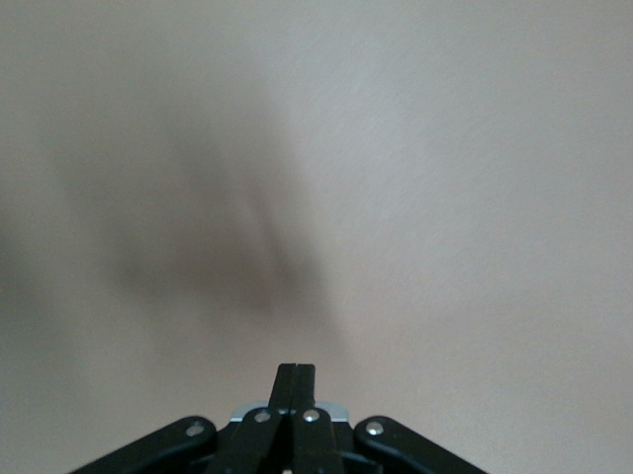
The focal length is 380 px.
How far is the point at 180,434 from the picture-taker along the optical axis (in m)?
0.11

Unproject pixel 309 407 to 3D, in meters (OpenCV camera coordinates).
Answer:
(-0.003, 0.054, 0.124)

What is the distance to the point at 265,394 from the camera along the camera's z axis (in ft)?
0.68

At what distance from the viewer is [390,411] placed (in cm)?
20.9

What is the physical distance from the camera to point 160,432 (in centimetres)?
10.9

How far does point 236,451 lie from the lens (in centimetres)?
9.5

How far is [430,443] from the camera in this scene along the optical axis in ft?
0.34

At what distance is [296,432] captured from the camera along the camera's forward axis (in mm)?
109

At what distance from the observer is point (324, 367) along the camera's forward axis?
204 millimetres

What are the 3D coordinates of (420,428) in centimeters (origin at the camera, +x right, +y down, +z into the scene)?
(5.6, 10.4, 21.1)

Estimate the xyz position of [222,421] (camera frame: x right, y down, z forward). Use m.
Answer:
(-0.054, 0.099, 0.210)

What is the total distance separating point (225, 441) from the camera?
0.11m
